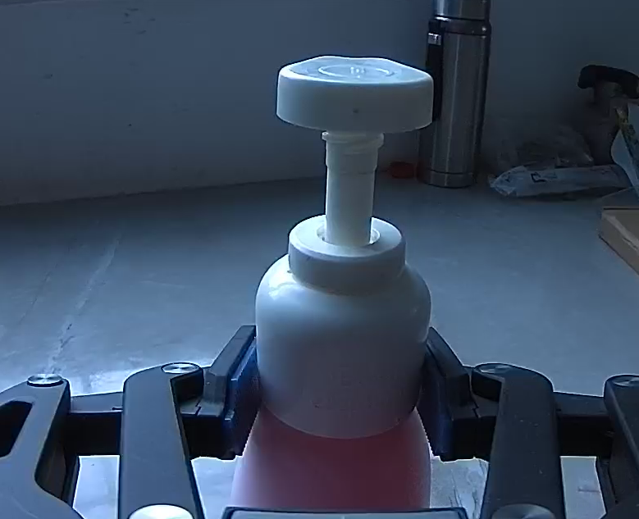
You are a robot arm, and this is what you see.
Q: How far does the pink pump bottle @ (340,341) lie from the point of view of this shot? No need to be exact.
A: It's about 11 centimeters away.
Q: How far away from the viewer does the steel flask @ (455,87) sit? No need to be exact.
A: Roughly 76 centimeters from the viewpoint.
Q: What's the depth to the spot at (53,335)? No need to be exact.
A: Depth: 48 centimeters.
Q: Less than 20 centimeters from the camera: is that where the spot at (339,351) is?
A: Yes
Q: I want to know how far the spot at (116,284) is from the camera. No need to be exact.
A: It's 57 centimeters away.
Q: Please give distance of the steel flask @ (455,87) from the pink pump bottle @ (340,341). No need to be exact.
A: 71 centimeters
